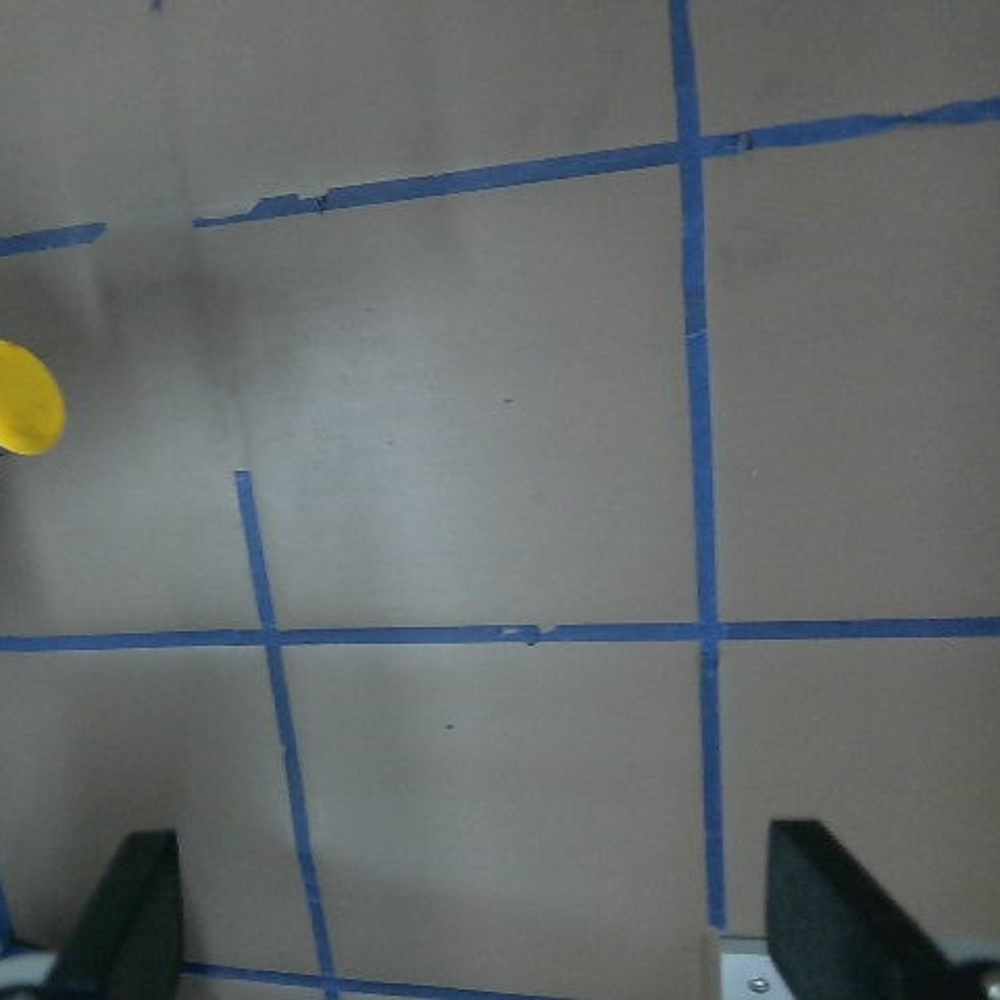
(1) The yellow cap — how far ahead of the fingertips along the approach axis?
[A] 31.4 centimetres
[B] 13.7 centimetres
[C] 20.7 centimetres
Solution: [C]
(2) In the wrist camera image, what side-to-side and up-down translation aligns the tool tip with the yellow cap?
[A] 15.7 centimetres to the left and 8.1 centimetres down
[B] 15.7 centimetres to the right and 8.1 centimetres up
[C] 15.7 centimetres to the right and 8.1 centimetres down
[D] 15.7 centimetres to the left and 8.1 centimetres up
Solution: [D]
